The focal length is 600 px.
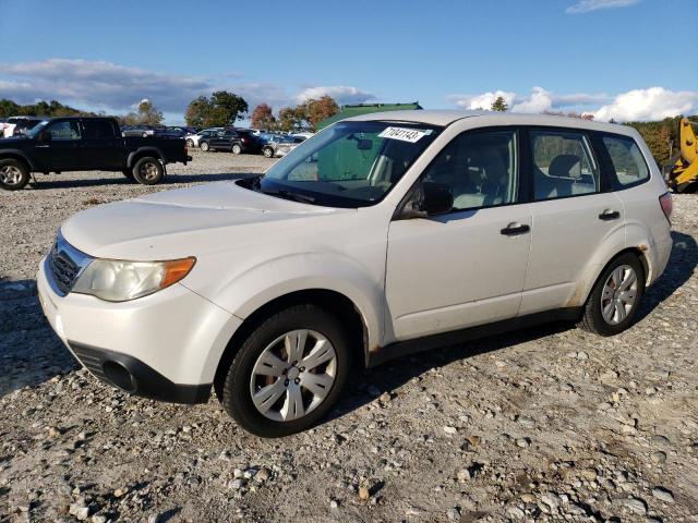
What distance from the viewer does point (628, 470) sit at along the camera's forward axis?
313cm

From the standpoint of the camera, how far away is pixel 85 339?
9.59 feet

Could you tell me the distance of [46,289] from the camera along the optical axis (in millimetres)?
3311

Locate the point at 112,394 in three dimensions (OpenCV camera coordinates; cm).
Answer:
(-147, 83, 372)

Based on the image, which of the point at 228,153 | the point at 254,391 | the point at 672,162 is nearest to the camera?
the point at 254,391

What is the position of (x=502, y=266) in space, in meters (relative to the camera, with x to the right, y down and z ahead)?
(1.02, 0.03, 3.96)

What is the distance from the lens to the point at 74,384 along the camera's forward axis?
3.83 m

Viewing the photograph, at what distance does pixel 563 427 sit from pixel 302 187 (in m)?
2.21

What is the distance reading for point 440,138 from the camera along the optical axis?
3799 millimetres

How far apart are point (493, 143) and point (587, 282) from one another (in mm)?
1358

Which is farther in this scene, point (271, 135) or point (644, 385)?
point (271, 135)

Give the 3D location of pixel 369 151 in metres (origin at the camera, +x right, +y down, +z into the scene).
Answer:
(0.14, -0.77, 4.21)

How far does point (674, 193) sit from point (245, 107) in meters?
68.7

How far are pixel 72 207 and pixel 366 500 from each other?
396 inches

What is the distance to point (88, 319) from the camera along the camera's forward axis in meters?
2.88

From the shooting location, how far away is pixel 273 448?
10.6 feet

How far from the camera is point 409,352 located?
3.73 m

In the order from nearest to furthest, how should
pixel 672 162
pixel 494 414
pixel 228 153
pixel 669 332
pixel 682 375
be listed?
pixel 494 414, pixel 682 375, pixel 669 332, pixel 672 162, pixel 228 153

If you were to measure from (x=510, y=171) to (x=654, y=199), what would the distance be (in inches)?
66.5

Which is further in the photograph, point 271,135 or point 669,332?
point 271,135

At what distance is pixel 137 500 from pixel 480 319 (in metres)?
2.36

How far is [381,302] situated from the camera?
345 cm
